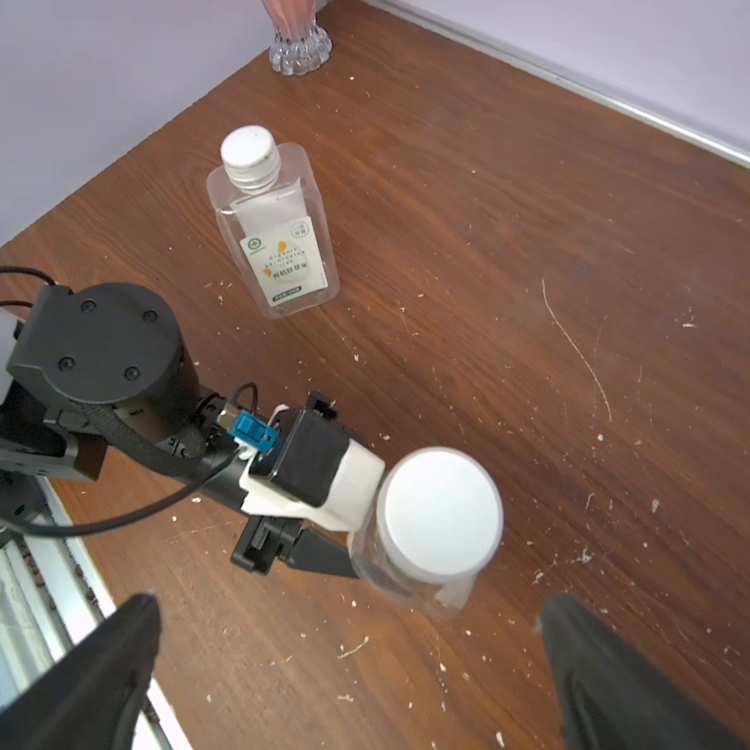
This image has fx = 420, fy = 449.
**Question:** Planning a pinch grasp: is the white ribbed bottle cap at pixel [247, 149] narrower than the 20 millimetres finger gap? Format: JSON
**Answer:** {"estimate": false}

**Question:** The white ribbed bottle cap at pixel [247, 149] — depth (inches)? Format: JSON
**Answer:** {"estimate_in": 11.9}

